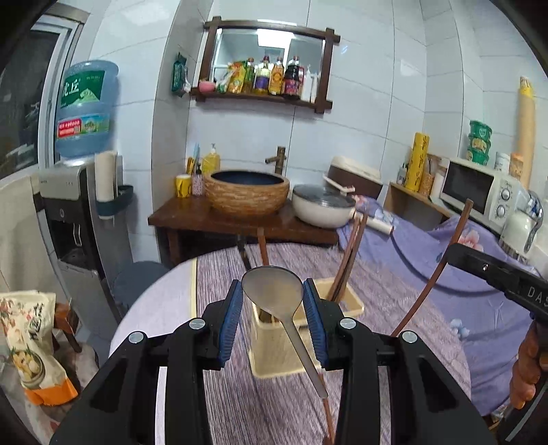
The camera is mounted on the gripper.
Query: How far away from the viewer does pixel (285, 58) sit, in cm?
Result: Approximately 88.2 centimetres.
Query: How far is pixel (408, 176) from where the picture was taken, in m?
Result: 1.049 metres.
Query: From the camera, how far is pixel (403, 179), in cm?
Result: Maybe 112.7 centimetres.
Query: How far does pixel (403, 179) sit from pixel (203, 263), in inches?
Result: That's roughly 48.9 inches.
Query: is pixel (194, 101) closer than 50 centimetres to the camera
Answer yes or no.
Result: No
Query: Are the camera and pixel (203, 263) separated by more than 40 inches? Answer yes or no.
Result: No
